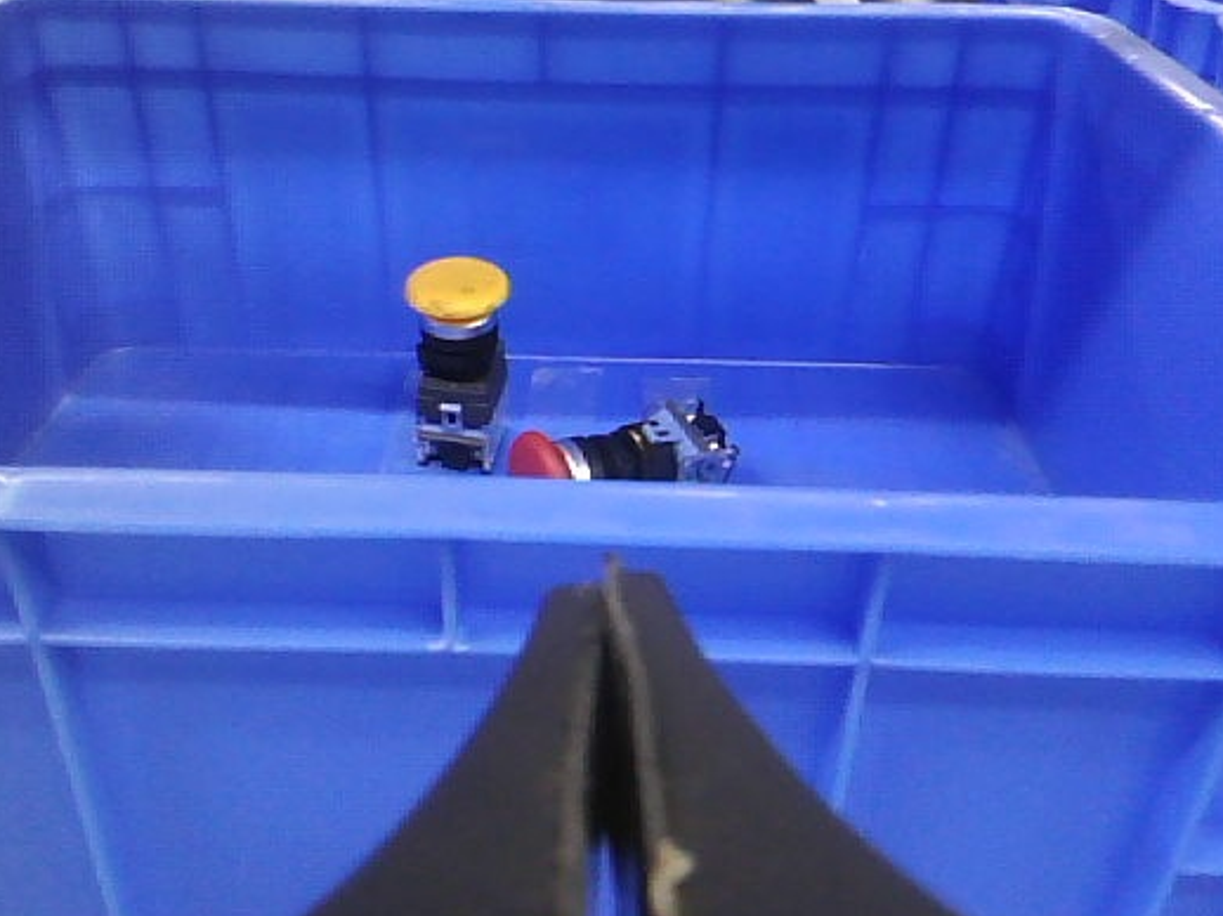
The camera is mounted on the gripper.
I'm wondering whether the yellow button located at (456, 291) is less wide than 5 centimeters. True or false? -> True.
